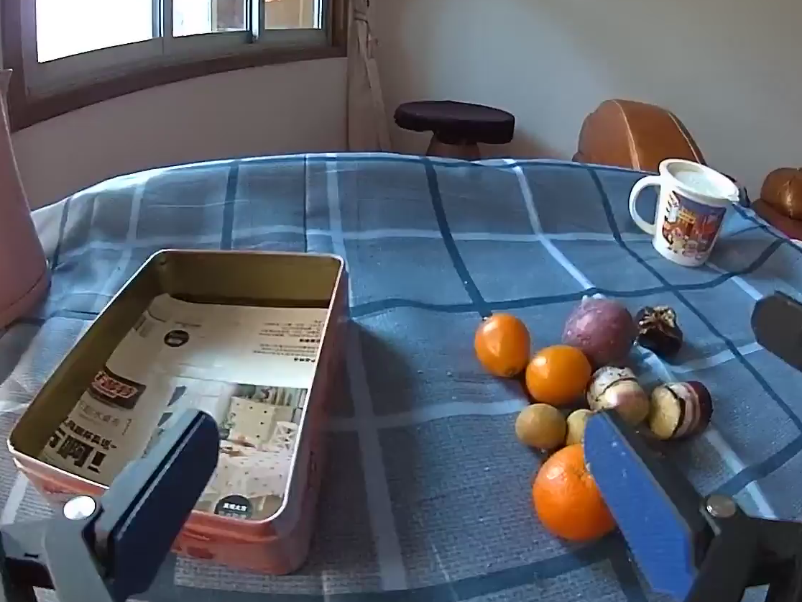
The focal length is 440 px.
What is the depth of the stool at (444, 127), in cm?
213.3
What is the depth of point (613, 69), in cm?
202.9
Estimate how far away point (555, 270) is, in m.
0.39
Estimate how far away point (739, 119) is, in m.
1.86
